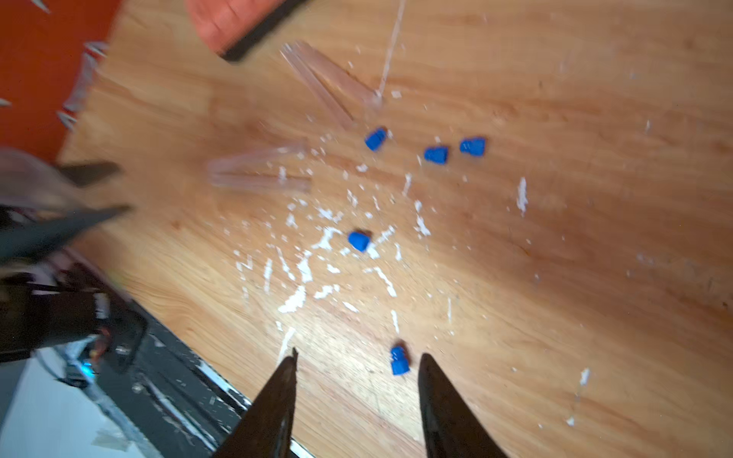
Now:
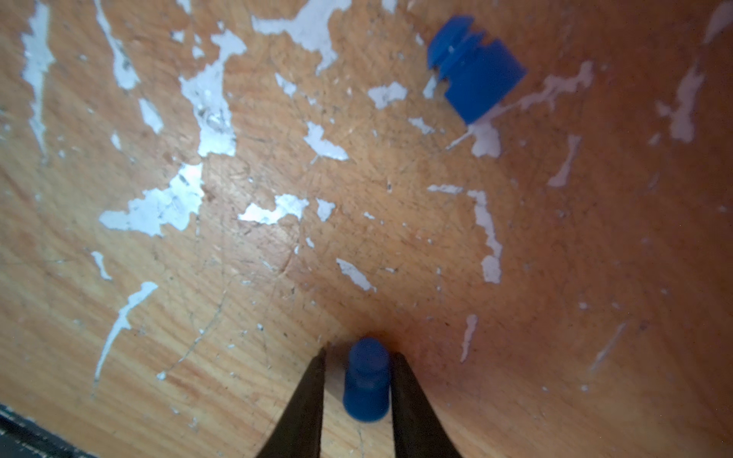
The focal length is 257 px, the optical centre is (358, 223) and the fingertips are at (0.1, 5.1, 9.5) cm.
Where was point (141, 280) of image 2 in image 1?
[290, 328]
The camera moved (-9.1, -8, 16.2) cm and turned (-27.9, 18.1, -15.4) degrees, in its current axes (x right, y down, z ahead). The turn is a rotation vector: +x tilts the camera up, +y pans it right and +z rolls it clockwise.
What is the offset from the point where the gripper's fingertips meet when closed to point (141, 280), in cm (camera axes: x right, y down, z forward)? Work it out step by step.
In image 1: (290, 328)
Lens distortion: small, but non-square pixels can throw off triangulation
Depth ≈ 8.9 cm
Right of the camera ≈ -7.5 cm
Down from the camera ≈ 1.8 cm
From the fingertips = (right, down, depth) − fingertips = (-7.5, 1.8, 8.9) − (0.1, 5.1, 9.5) = (-7.6, -3.3, -0.6) cm
Would closing now pinch that exact spot? no
